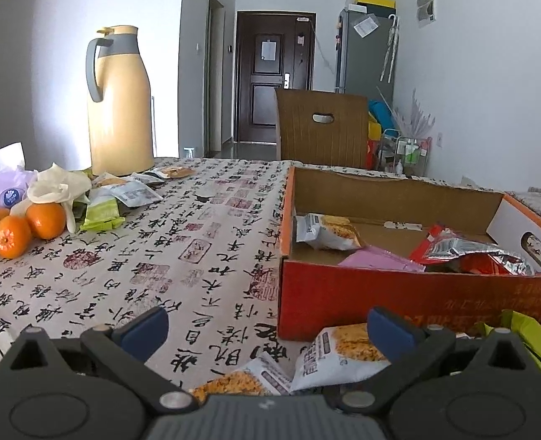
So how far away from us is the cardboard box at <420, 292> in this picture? Its depth is about 18.4 cm.
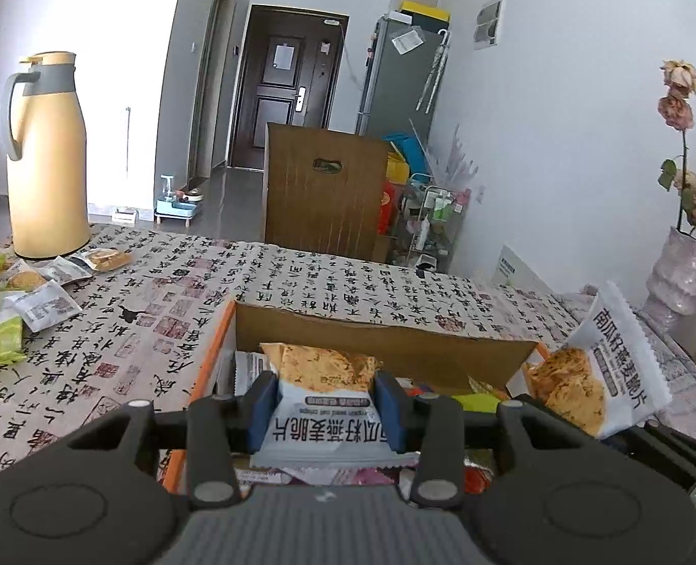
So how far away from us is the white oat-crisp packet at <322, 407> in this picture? Its depth is about 13.1 cm.
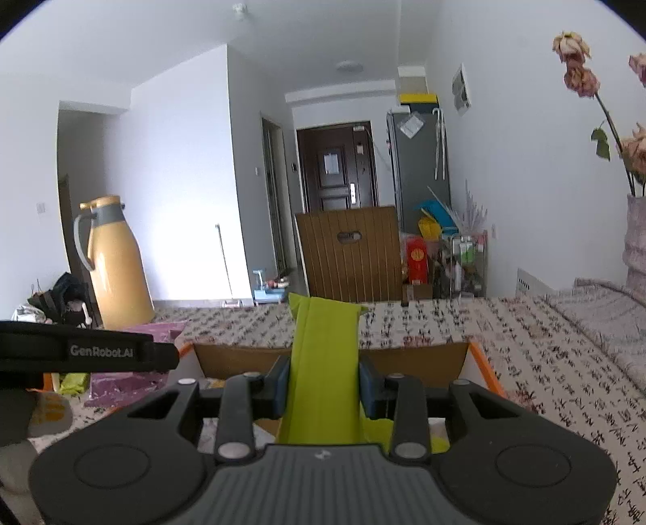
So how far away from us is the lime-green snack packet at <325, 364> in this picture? Its depth is about 12.1 cm.
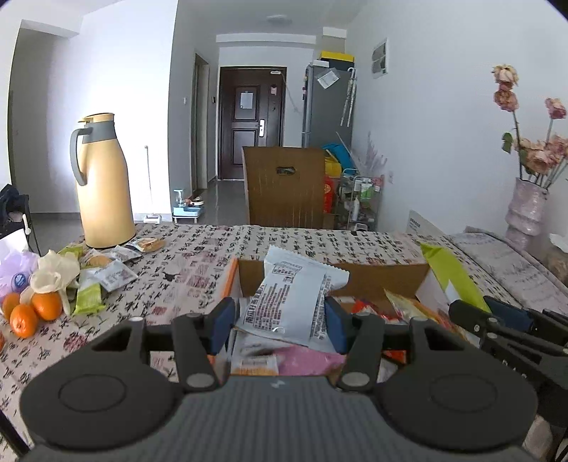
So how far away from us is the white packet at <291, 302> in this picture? Its depth is about 14.2 cm.
